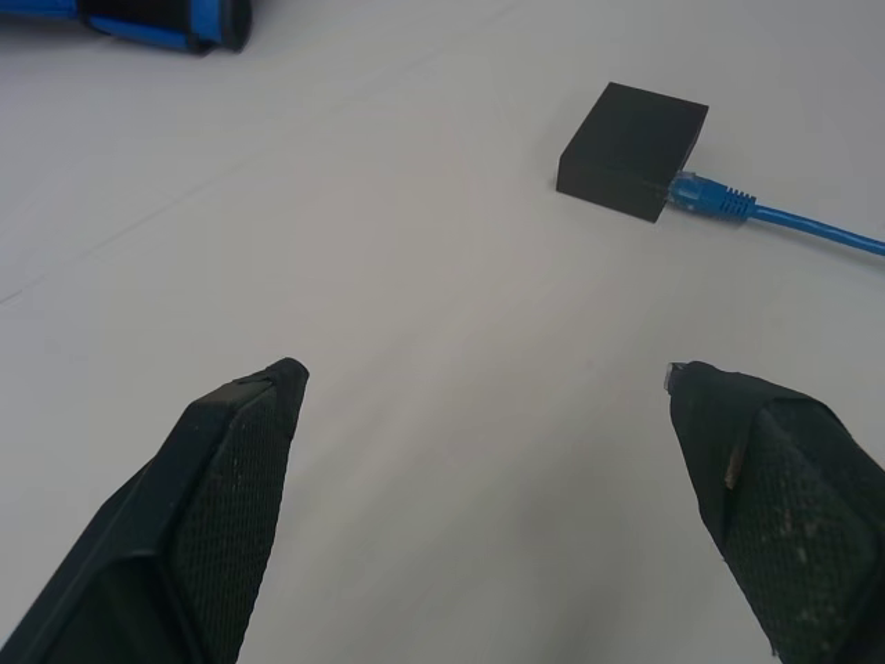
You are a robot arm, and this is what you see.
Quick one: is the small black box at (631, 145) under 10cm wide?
yes
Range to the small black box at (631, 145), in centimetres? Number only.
21.8
